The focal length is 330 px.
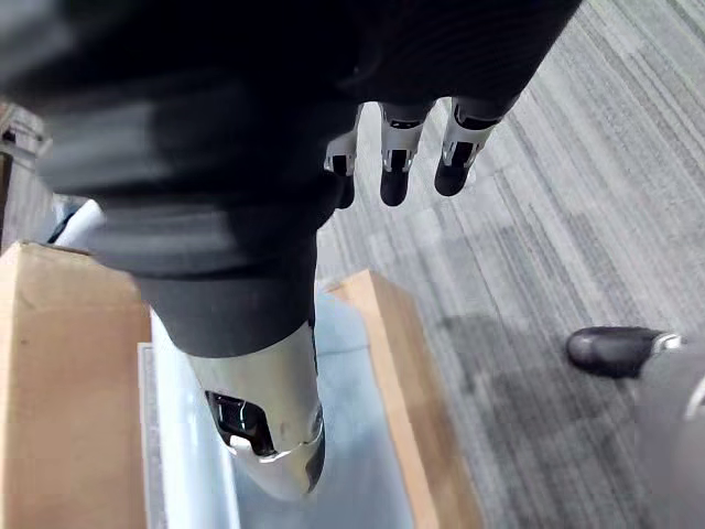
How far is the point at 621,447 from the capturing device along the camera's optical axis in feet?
1.519

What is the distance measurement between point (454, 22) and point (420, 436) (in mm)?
473

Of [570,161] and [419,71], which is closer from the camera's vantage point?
[419,71]

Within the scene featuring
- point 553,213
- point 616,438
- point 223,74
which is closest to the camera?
point 223,74

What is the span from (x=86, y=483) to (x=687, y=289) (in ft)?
2.247

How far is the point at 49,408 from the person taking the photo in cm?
14.9

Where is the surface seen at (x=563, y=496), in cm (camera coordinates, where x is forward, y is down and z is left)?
(48.1, 31.9, -31.7)

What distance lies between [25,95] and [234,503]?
18.9 centimetres

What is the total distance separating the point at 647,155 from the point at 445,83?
650 millimetres

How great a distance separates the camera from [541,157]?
1.942 ft

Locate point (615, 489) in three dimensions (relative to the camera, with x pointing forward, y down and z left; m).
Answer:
(0.456, 0.295, -0.375)

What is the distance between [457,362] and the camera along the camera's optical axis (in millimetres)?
583

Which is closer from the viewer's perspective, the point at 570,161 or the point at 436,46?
the point at 436,46

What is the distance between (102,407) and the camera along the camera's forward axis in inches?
6.47

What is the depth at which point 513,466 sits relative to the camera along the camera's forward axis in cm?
51.5

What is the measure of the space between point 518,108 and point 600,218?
0.845ft

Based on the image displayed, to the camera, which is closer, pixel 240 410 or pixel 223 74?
pixel 223 74

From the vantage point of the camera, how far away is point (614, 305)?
0.501 meters

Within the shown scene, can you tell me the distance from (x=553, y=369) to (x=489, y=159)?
38.8 centimetres

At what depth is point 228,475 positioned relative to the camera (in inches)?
6.83

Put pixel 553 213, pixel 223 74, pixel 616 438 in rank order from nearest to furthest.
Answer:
pixel 223 74 < pixel 616 438 < pixel 553 213

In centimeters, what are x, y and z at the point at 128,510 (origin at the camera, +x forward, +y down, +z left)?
(15.4, 10.9, 10.1)

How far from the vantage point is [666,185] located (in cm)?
50.1
